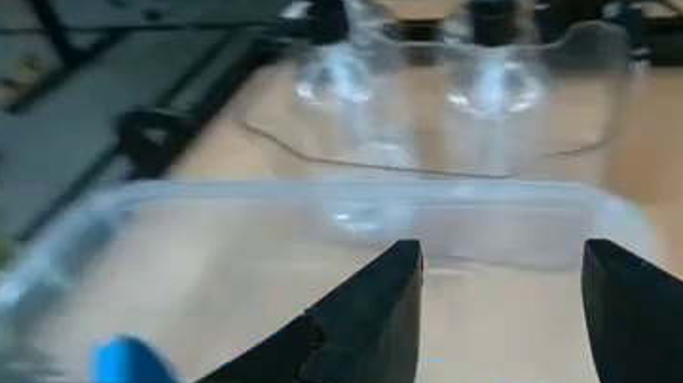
Question: What's the distance between point column 101, row 50 and point column 312, row 25? Give it in meters. No need to be exact. Digits only.
Answer: 2.95

Question: What's the distance between point column 65, row 146 and point column 179, row 143? Give it in meters. No need to be exact. Digits only.
Answer: 1.94

Question: What's the distance between point column 321, row 230 and point column 359, row 97? Give it in meters. No need to be exact. Digits only.
Answer: 0.12

Question: In this picture, how far from the camera is point column 101, row 50? Give it in meters. No need to be exact. Digits only.
Answer: 3.06

